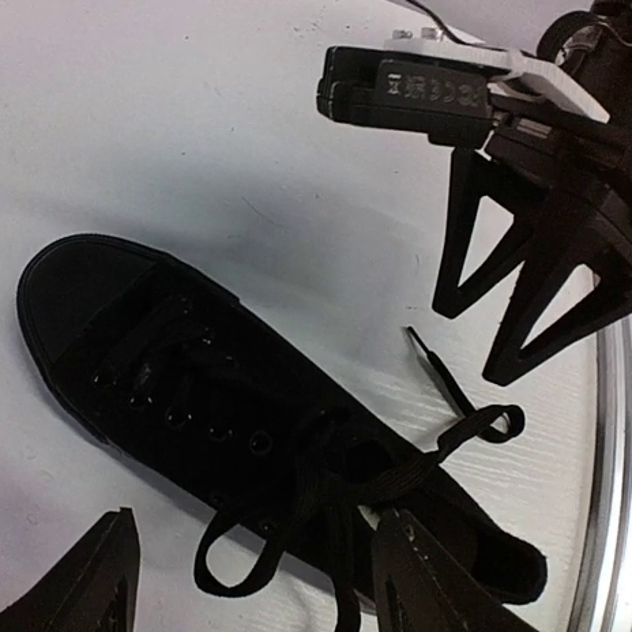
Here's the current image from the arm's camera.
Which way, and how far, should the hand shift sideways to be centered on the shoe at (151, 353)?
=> 0.043m left or so.
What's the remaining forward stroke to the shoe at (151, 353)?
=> Roughly 0.084m ahead of the tips.
